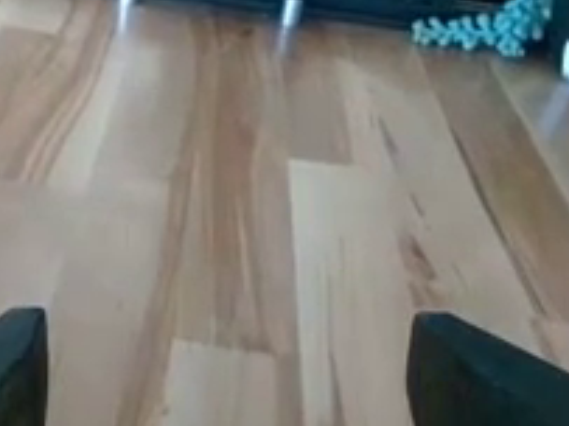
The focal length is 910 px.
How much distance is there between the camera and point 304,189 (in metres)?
0.415

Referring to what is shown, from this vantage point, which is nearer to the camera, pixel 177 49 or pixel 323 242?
pixel 323 242

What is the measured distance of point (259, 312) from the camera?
1.087ft

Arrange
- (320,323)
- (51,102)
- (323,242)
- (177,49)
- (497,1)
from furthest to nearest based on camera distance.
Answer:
1. (497,1)
2. (177,49)
3. (51,102)
4. (323,242)
5. (320,323)

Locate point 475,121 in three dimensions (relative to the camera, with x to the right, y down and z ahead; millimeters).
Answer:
(102, -50, 513)

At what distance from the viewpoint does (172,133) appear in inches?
17.25

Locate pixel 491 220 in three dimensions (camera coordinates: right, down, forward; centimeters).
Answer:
(9.1, 0.3, 42.3)

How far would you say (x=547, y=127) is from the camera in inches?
20.58

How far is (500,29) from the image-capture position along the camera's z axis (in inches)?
23.66

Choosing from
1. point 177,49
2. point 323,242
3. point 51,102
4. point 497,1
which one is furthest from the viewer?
point 497,1

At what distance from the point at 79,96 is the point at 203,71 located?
0.265 feet

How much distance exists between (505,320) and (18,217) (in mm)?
193

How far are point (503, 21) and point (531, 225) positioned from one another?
8.59 inches

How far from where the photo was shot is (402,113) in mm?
505

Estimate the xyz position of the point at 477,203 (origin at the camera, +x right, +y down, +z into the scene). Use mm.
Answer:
(87, -5, 433)

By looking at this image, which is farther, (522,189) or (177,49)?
(177,49)

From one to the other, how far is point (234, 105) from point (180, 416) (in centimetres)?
23.2

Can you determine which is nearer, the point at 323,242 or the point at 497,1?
the point at 323,242

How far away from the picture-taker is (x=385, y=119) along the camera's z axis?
1.632 feet

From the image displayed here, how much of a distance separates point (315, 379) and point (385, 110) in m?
0.231

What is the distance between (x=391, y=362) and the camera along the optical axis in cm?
32.2

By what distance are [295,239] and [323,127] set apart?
0.364 feet

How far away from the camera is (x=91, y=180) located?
15.29 inches
